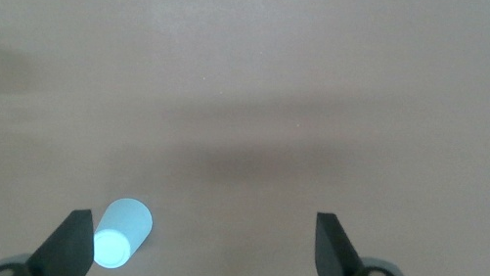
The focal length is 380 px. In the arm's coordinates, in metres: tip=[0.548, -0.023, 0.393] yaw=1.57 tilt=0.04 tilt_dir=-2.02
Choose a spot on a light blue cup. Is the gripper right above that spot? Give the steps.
Light blue cup: pixel (125, 225)
Going straight down, the gripper lands at: (233, 96)
Gap right in the picture ~ -0.151 m
Gap up in the picture ~ -0.171 m
Picture right, in the arm's axes = (cos(yaw), sin(yaw)) = (cos(1.57), sin(1.57)) = (0.001, 1.000)
Picture up, in the arm's axes = (-sin(yaw), cos(yaw)) = (-1.000, 0.001)
Move = gap right * picture right + gap up * picture up = -0.151 * (0.001, 1.000) + (-0.171) * (-1.000, 0.001) = (0.171, -0.151) m
New position = tip + move = (0.548, -0.023) + (0.171, -0.151) = (0.719, -0.174) m
Distance to move = sqrt(0.171**2 + (-0.151)**2) = 0.228 m
Lined up (within 0.02 m)? 0.228 >= 0.02, so no
